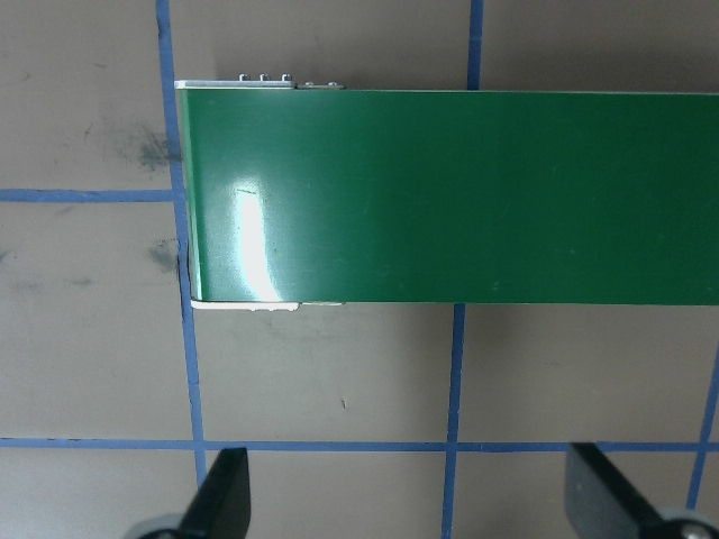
how far behind pixel column 581, row 243, depth-wise, is pixel column 189, row 265, in cm? Just the number.
Answer: 7.7
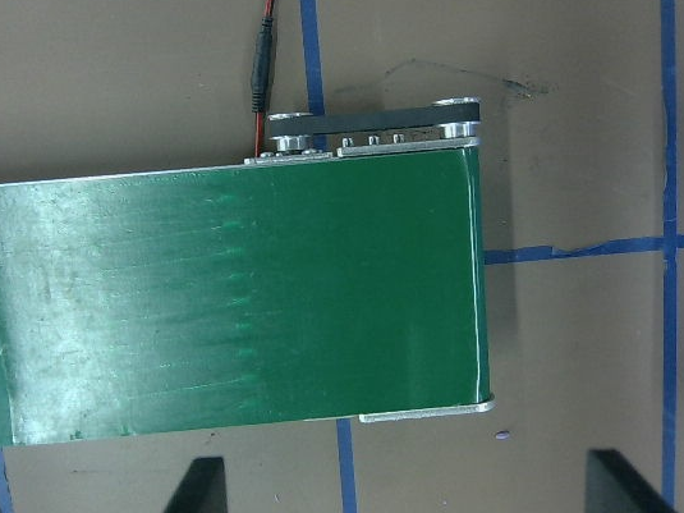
how far behind pixel column 197, row 485, depth-wise, is pixel column 489, row 68, in cm? Just the number.
Answer: 25.9
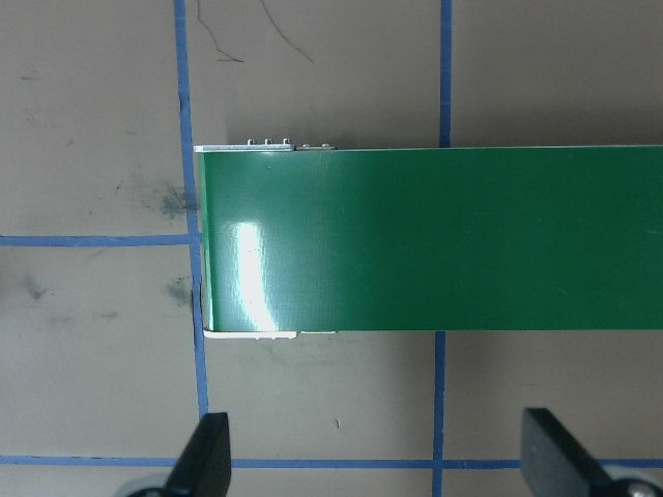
how far behind pixel column 462, row 189, depth-wise, is pixel column 225, row 378, in cm? Just the number.
Answer: 10.4
